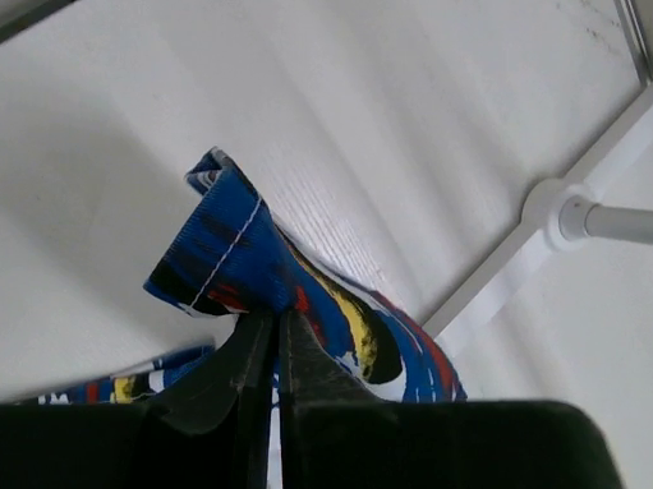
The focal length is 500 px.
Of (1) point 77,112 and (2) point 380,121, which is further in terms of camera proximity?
(2) point 380,121

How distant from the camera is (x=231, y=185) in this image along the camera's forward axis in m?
0.128

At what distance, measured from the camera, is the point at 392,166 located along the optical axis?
0.364 metres

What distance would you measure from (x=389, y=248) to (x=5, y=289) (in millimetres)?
249

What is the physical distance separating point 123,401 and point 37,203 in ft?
0.414

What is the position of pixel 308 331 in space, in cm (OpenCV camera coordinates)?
(-0.4, 2.1, 11.9)

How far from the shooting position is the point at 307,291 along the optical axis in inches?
5.83

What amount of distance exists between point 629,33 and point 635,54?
0.061ft

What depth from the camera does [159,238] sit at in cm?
30.3

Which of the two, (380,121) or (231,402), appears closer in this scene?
(231,402)

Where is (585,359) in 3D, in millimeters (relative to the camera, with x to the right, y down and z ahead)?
(241, 107, 473)

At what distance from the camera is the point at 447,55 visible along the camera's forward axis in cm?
37.2

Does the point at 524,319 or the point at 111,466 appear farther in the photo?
the point at 524,319

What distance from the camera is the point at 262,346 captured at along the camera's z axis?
0.361ft

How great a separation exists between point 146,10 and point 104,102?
0.059 m

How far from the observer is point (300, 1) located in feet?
1.061

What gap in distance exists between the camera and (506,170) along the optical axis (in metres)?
0.407

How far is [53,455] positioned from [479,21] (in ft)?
1.360

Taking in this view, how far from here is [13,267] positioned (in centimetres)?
27.2

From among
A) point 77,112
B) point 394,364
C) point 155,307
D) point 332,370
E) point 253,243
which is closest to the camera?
point 332,370

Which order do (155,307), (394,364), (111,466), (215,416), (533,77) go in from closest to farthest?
(111,466), (215,416), (394,364), (155,307), (533,77)

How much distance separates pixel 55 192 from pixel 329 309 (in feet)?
0.670

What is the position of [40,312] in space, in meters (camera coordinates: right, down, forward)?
(-0.167, 0.039, 0.280)
